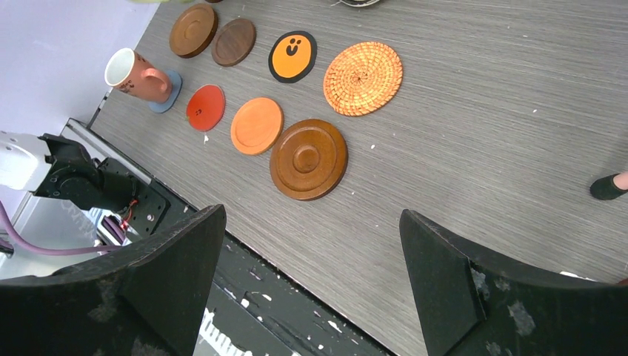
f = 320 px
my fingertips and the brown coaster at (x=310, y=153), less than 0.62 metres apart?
yes

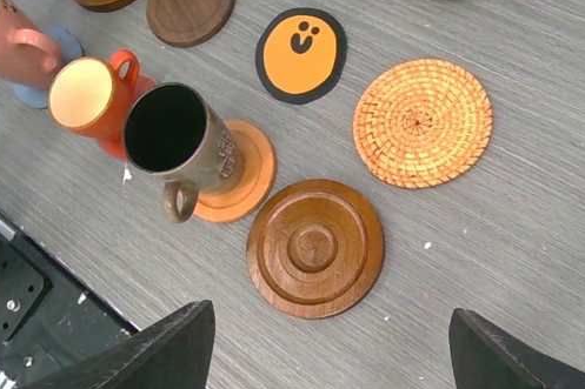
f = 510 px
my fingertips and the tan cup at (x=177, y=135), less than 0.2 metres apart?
no

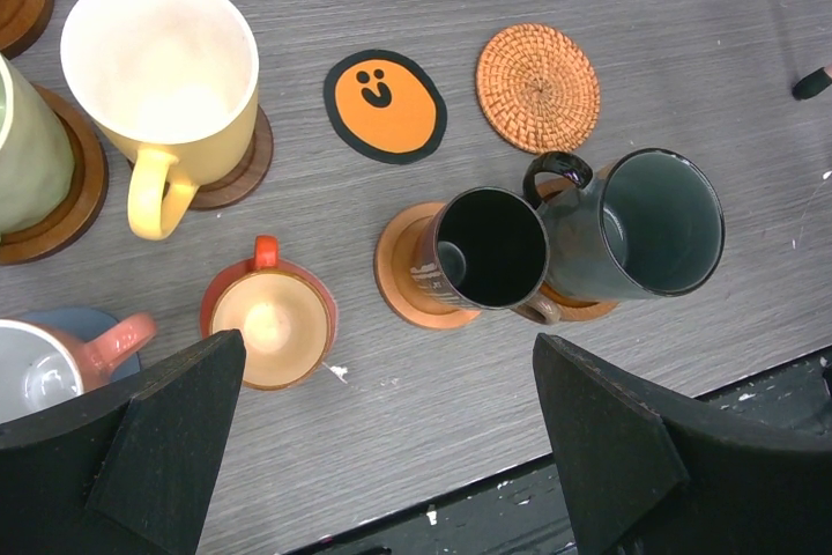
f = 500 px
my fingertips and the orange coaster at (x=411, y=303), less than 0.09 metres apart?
no

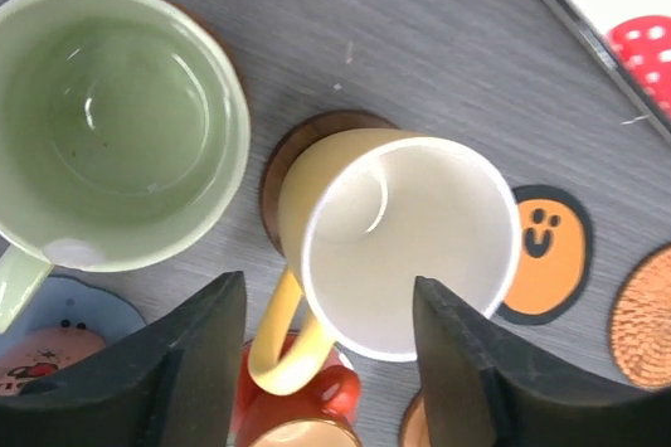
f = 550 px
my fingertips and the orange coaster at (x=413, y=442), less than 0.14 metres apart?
no

